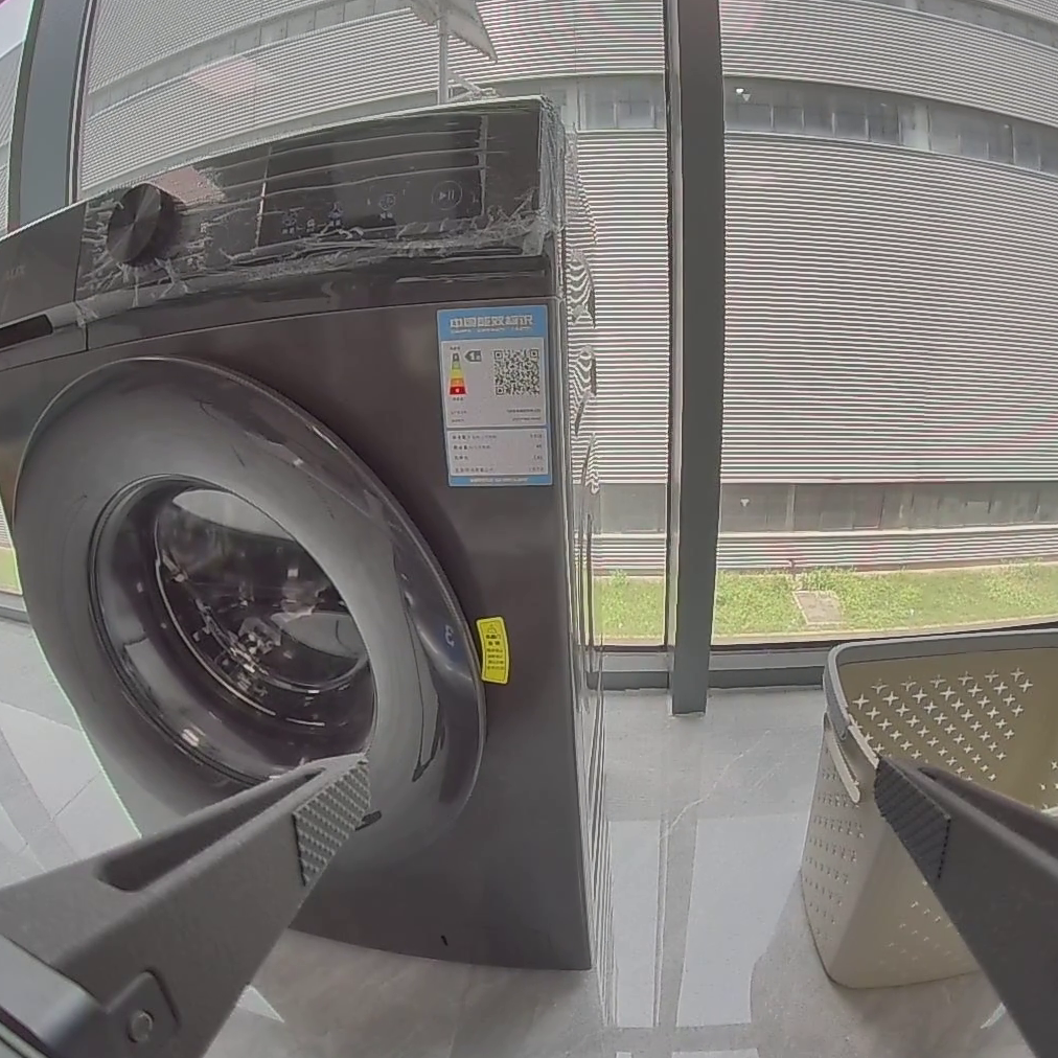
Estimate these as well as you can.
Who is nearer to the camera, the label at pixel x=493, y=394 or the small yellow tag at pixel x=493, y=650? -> label
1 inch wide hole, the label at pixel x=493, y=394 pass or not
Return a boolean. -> False
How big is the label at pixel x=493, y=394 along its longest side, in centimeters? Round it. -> 11
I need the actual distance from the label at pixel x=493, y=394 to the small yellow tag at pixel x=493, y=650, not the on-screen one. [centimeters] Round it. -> 18
